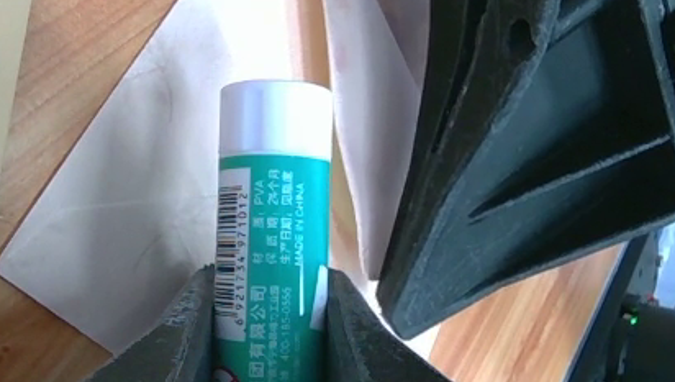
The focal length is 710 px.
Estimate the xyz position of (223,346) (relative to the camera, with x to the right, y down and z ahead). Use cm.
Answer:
(-1.9, 2.5, 11.3)

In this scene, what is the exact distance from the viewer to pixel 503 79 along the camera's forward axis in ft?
0.508

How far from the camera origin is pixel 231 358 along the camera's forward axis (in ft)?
0.366

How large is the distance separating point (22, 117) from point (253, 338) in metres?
0.051

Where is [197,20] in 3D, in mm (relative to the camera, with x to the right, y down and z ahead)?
(-28, -34, 139)

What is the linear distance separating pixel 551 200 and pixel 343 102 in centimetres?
5.7

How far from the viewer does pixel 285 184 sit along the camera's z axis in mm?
113

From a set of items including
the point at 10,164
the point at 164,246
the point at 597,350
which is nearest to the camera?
the point at 10,164

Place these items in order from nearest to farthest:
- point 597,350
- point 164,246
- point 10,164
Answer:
point 10,164, point 164,246, point 597,350

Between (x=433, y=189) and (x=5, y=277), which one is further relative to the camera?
(x=433, y=189)

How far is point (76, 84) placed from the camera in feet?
0.387

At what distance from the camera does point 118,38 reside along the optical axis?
124 mm

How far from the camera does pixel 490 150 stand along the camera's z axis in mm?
165

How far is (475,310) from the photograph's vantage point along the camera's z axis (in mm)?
281

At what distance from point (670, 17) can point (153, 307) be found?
121mm

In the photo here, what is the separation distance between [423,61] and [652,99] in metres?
0.072

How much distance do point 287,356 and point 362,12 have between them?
4.15 inches

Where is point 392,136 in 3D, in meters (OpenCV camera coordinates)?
(0.015, -0.016, 0.208)

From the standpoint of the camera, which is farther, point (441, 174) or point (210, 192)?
point (441, 174)

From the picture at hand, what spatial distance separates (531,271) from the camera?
7.28 inches

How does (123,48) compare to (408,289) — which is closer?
(123,48)

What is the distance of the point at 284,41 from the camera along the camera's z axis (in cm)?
16.2

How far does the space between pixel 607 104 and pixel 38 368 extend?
5.42 inches
